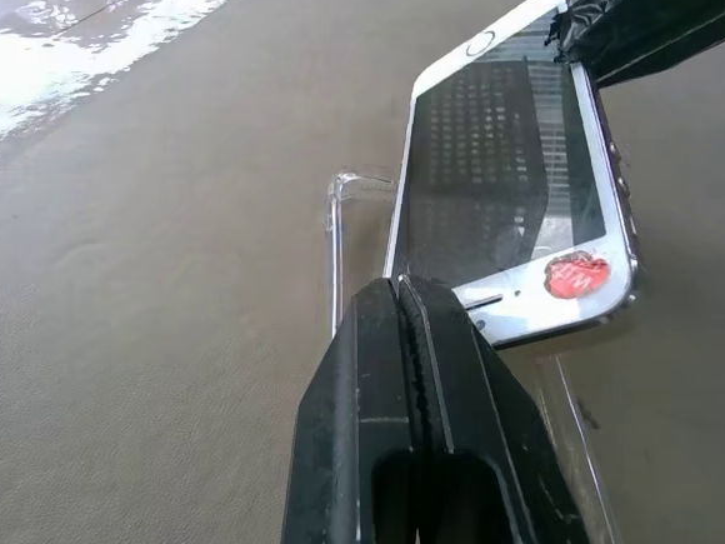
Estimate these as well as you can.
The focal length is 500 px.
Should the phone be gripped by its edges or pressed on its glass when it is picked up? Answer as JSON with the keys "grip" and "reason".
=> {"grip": "edges", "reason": "pressing hard on the glass could crack or scratch it"}
Compare the depth of pixel 474,49 and pixel 583,63. Which is farther?
=> Pixel 474,49.
Work out how much farther pixel 379,103 lies from the camera than pixel 308,205 does. In centimetres, please.
=> 3.7 cm.
Estimate the distance between the camera and the black screen near 508,183. In centimetres, please.
=> 11.7 cm.
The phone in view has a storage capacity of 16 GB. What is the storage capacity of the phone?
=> 16 GB
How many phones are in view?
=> Just one
Straight-line distance, pixel 379,103 to the black screen near 508,183 in centimetres?
=> 8.8 cm.
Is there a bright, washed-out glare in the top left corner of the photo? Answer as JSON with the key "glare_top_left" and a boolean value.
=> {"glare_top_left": true}
